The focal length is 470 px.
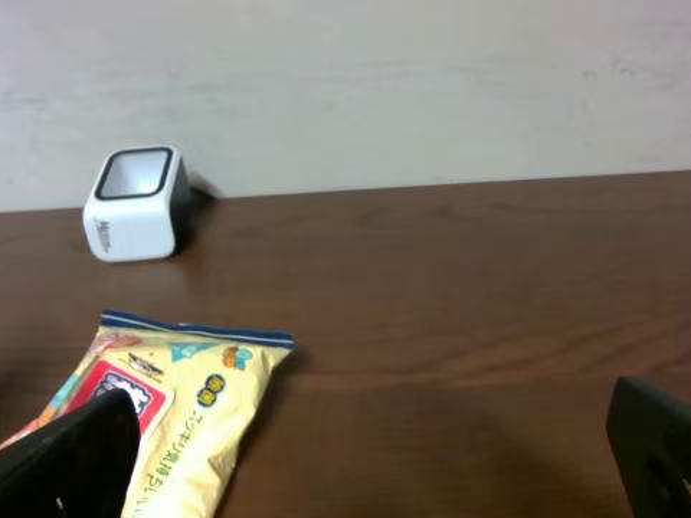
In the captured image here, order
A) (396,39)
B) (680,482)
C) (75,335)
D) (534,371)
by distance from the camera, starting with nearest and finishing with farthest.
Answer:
(680,482), (534,371), (75,335), (396,39)

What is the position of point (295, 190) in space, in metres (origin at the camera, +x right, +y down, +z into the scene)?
(-0.064, -0.089, 0.611)

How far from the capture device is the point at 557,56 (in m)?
0.52

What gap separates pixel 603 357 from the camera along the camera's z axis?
0.32 meters

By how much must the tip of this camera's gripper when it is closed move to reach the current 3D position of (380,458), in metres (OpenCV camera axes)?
(0.017, 0.080, 0.173)

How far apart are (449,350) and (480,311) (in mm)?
53

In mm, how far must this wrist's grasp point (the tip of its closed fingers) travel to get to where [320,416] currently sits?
214

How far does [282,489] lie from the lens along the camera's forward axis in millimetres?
257

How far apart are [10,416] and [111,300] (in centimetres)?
13.3

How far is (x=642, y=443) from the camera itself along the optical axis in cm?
8.2

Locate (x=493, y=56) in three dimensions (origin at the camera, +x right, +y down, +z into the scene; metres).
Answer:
(0.168, -0.229, 0.520)

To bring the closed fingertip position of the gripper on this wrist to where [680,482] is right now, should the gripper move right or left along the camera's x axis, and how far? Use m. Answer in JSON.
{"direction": "right", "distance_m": 0.056}

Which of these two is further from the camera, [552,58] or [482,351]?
[552,58]

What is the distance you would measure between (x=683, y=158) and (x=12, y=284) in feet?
2.57

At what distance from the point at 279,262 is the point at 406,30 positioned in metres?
0.29

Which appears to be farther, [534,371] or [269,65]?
[269,65]

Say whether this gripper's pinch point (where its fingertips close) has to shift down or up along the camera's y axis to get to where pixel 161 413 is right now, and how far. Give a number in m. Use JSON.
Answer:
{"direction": "down", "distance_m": 0.050}

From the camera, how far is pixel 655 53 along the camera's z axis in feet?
1.69

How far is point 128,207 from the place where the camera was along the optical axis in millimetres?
464

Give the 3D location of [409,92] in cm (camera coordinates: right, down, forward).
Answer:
(7.6, -19.5, 54.3)

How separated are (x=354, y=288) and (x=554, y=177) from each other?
13.38 inches

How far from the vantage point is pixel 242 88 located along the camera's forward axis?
54.7cm

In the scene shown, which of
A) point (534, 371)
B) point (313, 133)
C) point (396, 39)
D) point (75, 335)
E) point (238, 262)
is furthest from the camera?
point (313, 133)

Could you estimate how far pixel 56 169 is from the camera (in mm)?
605

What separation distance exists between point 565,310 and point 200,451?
0.930ft

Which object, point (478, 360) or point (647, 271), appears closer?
point (478, 360)

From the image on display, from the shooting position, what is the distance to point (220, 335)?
303mm
